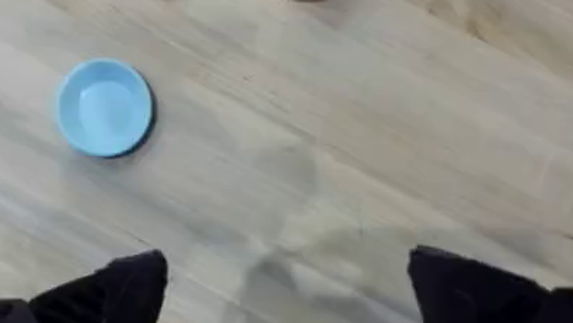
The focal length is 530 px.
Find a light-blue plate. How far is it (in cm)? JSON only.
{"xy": [105, 109], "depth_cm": 43.6}
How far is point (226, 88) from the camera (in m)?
0.436
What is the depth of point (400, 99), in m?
0.429
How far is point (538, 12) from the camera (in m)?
0.423
